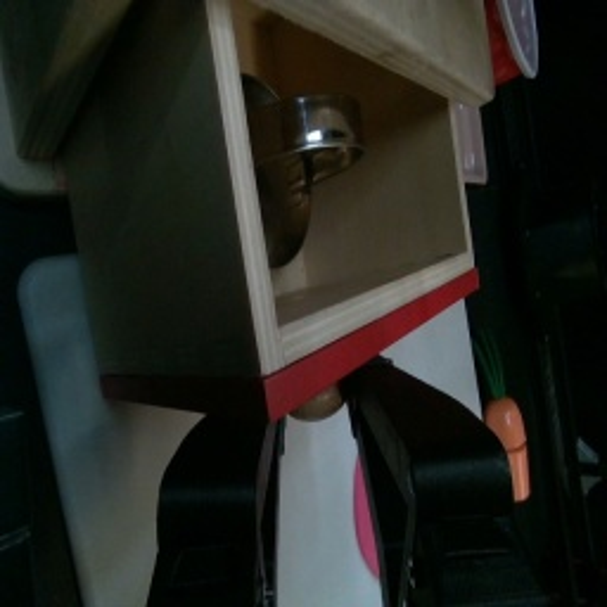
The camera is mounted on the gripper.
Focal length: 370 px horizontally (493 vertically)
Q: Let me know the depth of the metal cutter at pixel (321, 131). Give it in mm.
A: About 116mm.
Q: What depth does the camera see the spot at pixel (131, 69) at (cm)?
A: I'd say 8.1cm.
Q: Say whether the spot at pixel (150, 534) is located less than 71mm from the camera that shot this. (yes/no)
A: No
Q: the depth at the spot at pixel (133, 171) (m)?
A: That's 0.087m.
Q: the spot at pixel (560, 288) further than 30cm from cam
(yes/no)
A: Yes
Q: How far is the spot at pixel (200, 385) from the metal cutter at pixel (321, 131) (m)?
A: Close to 0.071m.
